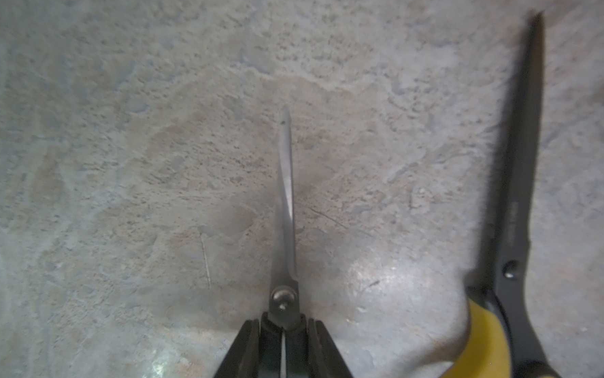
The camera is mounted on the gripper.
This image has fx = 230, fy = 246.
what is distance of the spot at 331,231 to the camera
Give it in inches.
3.4 in

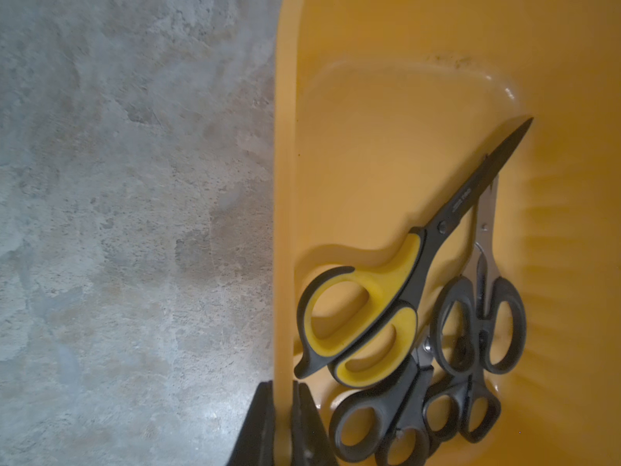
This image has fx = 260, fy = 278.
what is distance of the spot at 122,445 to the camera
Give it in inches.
4.8 in

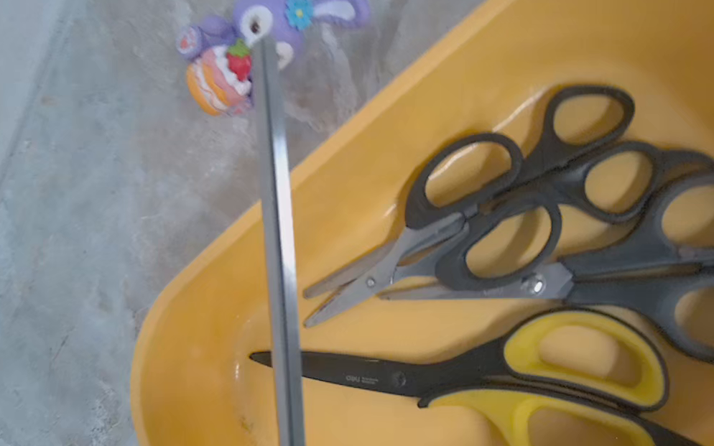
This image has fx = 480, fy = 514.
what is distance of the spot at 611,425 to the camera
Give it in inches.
7.2 in

